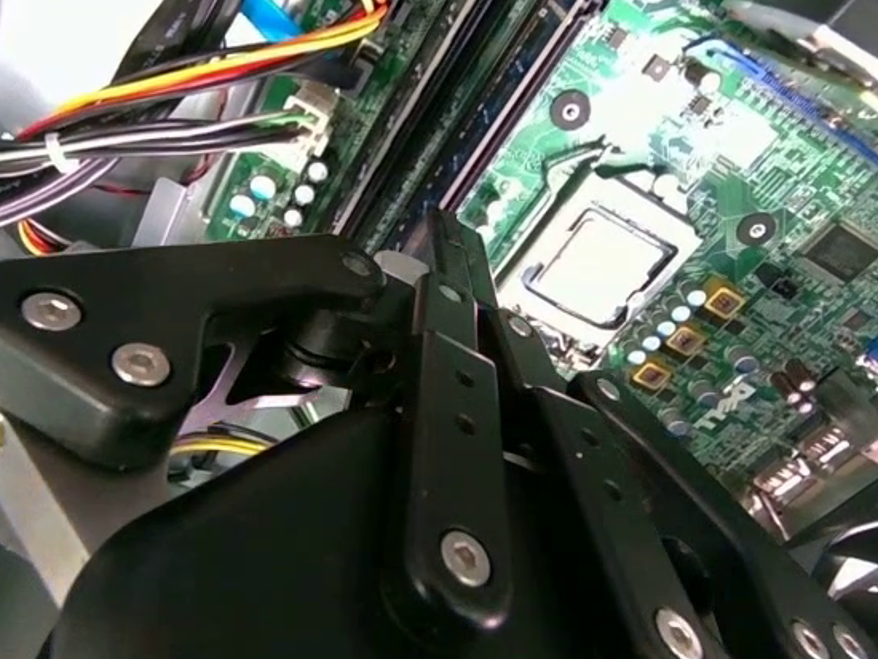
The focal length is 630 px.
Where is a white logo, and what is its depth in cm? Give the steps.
Pixel: (741, 391)
Opposite edges: (699, 427), (748, 384)
Size in pixels = √((748 - 699)² + (427 - 384)²) = 65 px
True size ≈ 2.5 cm
Distance from the camera = focal length × true size / size in pixels = 630 × 2.5 / 65 = 24.2 cm
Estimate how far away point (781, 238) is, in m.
0.205
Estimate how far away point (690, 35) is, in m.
0.174
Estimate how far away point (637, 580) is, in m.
0.070
